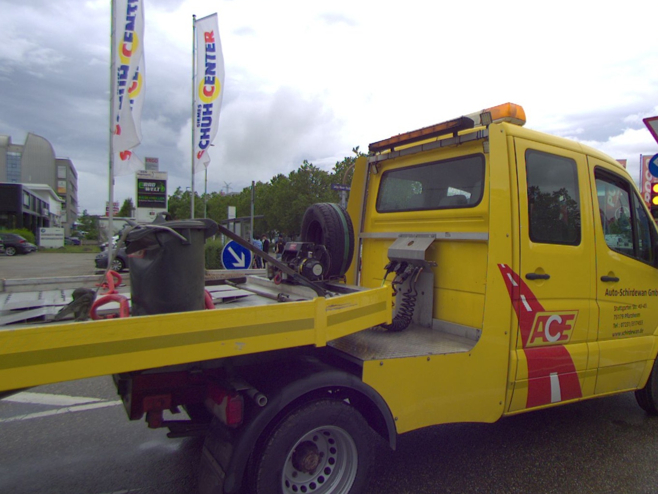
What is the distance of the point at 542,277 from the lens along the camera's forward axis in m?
3.27

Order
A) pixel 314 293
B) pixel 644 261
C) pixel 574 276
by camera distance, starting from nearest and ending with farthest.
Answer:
pixel 314 293 → pixel 574 276 → pixel 644 261

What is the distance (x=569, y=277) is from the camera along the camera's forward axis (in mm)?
3397

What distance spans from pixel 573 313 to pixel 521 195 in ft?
3.25

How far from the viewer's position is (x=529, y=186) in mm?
3153

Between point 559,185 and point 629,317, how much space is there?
4.52 ft

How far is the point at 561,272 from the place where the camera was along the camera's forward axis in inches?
131

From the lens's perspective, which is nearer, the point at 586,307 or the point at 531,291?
the point at 531,291

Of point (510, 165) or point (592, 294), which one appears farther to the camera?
point (592, 294)

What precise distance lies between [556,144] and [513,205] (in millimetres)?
713

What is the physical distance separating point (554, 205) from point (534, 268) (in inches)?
21.1

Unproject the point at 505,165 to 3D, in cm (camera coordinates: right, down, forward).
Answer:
(120, -53, 315)

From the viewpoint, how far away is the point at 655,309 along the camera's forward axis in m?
4.12

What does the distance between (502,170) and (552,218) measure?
59 cm

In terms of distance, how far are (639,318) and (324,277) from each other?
9.01 ft

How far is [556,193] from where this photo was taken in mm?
3523

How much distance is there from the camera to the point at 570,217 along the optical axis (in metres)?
3.49

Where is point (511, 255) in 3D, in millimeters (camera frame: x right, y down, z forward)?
(1227, 52, 3115)

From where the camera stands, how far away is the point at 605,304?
363 centimetres

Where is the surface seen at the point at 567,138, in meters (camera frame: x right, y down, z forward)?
(1.84, -0.81, 3.56)

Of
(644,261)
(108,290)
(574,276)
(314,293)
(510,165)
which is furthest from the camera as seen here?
(644,261)

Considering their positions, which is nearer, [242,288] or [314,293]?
[314,293]

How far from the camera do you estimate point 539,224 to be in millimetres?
3370
